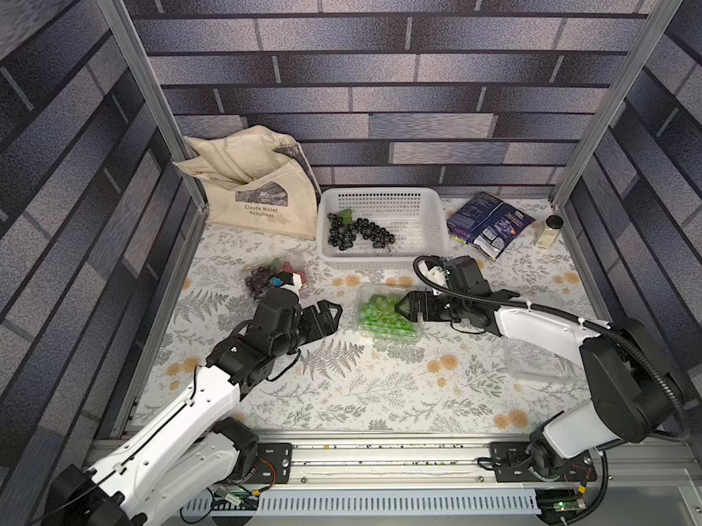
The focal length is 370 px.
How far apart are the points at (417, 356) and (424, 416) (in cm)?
13.4
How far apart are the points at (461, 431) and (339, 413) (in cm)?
26.6
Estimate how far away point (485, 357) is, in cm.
90.3
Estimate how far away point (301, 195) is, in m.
1.072
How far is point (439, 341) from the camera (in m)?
0.925
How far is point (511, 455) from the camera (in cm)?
75.8
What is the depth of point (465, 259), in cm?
74.6
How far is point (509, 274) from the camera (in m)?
1.052
